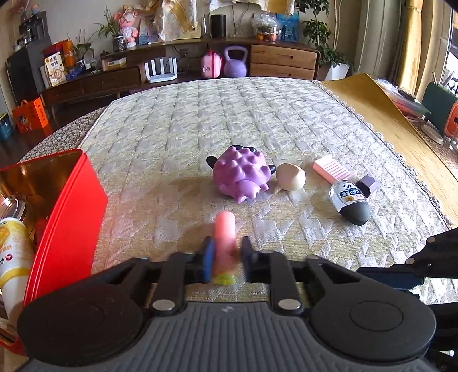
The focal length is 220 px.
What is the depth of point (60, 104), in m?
1.579
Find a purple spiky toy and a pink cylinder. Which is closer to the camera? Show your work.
Purple spiky toy: pixel (242, 176), depth ≈ 17.6 cm
Pink cylinder: pixel (225, 243), depth ≈ 14.5 cm
Depths: 14.5 < 17.6
Answer: pink cylinder
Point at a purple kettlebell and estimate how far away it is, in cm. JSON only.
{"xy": [235, 61], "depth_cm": 136.5}
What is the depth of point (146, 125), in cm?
31.5
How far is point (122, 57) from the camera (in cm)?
135.0
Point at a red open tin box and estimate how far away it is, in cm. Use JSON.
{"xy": [66, 206], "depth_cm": 12.6}
